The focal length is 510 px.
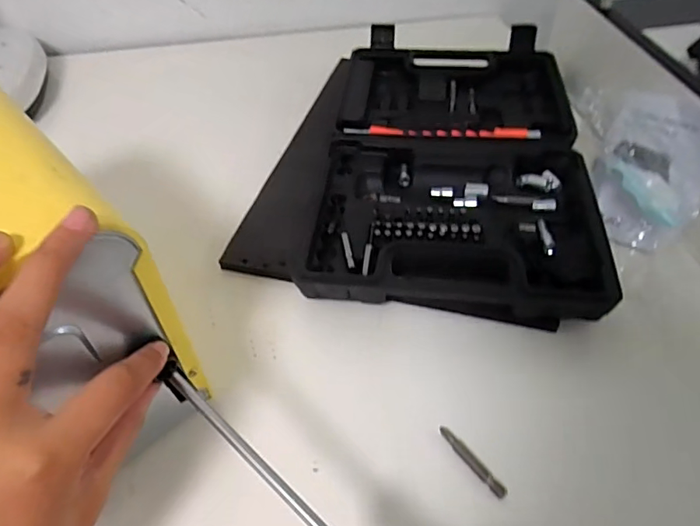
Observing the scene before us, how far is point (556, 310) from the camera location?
12.78 inches

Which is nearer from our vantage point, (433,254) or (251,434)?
(251,434)

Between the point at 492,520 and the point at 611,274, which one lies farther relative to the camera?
the point at 611,274

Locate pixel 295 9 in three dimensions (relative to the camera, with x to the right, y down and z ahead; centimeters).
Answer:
(-7.0, -32.8, 66.0)

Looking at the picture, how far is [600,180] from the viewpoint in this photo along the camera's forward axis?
419 mm

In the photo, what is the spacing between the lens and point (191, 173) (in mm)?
453

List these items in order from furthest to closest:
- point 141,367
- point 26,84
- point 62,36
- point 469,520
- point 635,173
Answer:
point 62,36
point 26,84
point 635,173
point 469,520
point 141,367

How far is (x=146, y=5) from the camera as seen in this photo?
643mm

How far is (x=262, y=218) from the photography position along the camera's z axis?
0.42 metres

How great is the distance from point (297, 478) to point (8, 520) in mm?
146

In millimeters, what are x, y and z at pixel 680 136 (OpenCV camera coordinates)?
(244, -93, 374)

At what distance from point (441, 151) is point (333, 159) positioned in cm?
9.2

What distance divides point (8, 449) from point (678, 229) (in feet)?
1.35

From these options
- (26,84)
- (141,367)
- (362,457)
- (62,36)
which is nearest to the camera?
(141,367)

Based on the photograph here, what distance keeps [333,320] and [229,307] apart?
0.249ft

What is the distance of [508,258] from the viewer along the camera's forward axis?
0.33m

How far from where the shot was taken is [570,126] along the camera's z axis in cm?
44.3

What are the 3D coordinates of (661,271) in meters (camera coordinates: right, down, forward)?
(0.217, 0.006, 0.354)

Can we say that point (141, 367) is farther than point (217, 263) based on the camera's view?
No

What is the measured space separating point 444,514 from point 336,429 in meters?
0.08

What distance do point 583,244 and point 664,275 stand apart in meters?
0.06

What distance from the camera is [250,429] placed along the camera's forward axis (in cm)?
30.6

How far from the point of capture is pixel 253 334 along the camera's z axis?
1.148 ft
